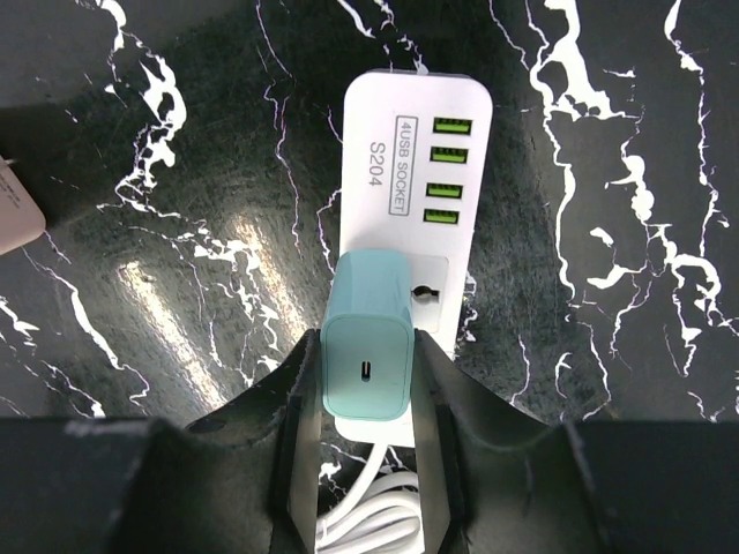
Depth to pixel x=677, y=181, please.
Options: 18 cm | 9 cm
18 cm
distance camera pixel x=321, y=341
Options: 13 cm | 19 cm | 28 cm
13 cm
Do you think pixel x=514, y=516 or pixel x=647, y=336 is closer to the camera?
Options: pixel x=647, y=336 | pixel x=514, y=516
pixel x=514, y=516
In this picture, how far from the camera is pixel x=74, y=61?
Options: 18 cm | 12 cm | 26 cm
18 cm
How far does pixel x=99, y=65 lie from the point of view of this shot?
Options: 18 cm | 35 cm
18 cm
